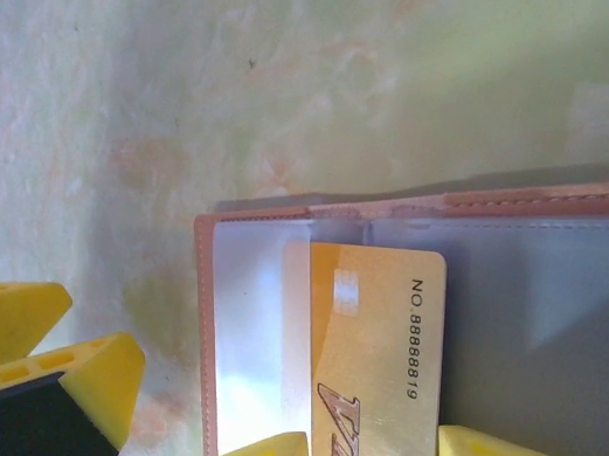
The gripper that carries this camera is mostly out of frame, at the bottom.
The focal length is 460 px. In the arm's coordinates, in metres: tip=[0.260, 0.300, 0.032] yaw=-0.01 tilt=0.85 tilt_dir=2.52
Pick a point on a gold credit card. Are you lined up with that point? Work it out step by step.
Gold credit card: at (378, 365)
Going straight down, the gripper lands at: (398, 439)
Gap right in the picture: about -0.004 m
Gap up in the picture: about 0.016 m
Picture right, in the arm's axes = (cos(yaw), sin(yaw)) = (cos(-0.01), sin(-0.01)) = (1.000, -0.010)
Picture up, in the arm's axes = (-sin(yaw), cos(yaw)) = (0.010, 1.000)
Move = gap right * picture right + gap up * picture up = -0.004 * (1.000, -0.010) + 0.016 * (0.010, 1.000) = (-0.004, 0.016) m
Target = tip + move = (0.260, 0.300) + (-0.004, 0.016) = (0.256, 0.316) m
Length of the move = sqrt((-0.004)^2 + 0.016^2) = 0.016 m
Lined up (within 0.02 m)? 0.016 < 0.02, so yes
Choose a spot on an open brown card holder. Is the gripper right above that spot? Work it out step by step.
Open brown card holder: at (571, 330)
Going straight down, the gripper lands at: (398, 439)
Gap right in the picture: about 0.034 m
Gap up in the picture: about 0.024 m
Picture right, in the arm's axes = (cos(yaw), sin(yaw)) = (cos(-0.01), sin(-0.01)) = (1.000, -0.010)
Picture up, in the arm's axes = (-sin(yaw), cos(yaw)) = (0.010, 1.000)
Move = gap right * picture right + gap up * picture up = 0.034 * (1.000, -0.010) + 0.024 * (0.010, 1.000) = (0.034, 0.024) m
Target = tip + move = (0.260, 0.300) + (0.034, 0.024) = (0.294, 0.324) m
Length of the move = sqrt(0.034^2 + 0.024^2) = 0.042 m
Lined up (within 0.02 m)? 0.042 >= 0.02, so no
